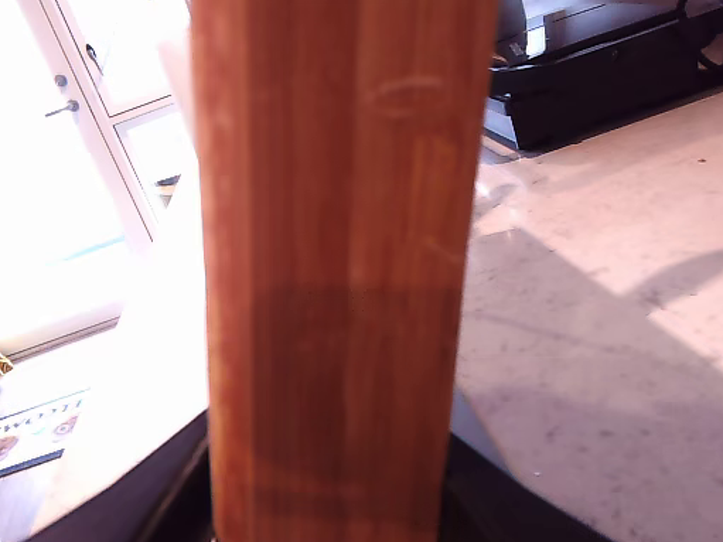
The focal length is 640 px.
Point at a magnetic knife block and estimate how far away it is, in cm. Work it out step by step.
Pixel: (336, 276)
Endpoints: (207, 288), (461, 288)
Size in pixels = 461 - 207 = 254 px
Physical size: about 3.6 cm
Distance from the camera = focal length * physical size / size in pixels = 640 * 3.6 / 254 = 9.1 cm
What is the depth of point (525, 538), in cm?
8.2
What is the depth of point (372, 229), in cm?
8.7
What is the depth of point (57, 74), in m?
2.512
